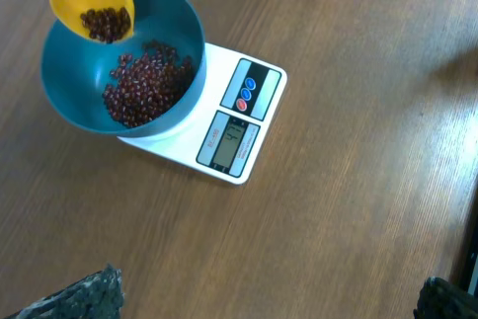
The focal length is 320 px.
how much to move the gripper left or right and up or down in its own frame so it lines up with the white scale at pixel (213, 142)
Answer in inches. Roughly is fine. To line the gripper up with the white scale at pixel (213, 142) in its own frame, it should move 3 inches to the left and 2 inches down.
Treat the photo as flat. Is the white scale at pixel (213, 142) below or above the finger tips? In the photo, the white scale at pixel (213, 142) is above the finger tips.
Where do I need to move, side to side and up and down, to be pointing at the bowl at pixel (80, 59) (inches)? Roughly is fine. Just 9 inches to the left and 1 inch up.
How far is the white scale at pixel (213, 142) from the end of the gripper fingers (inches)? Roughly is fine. Approximately 12 inches.
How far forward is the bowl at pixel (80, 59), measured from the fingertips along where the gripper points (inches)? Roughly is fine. About 12 inches along the axis.
